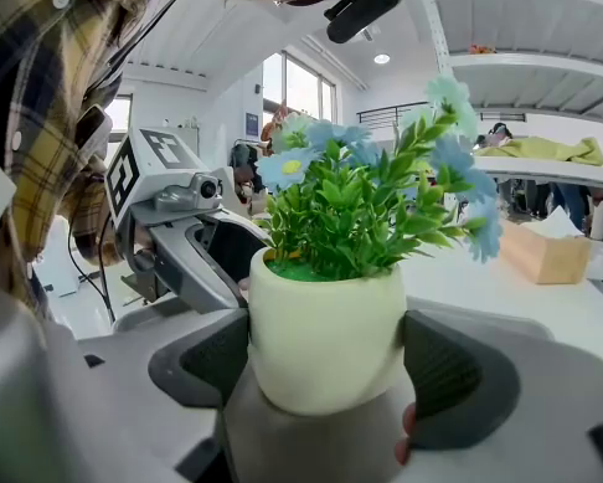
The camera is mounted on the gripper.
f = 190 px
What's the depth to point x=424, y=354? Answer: That's 0.064 metres.
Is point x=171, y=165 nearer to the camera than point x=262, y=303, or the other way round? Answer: point x=262, y=303
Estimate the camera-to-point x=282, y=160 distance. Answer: 0.082 metres from the camera.
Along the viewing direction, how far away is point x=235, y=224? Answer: 0.190 metres, roughly.
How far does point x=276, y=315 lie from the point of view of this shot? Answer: Approximately 0.072 metres.
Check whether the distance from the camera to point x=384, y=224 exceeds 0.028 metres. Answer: Yes
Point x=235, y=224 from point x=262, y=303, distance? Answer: 0.132 metres or so.
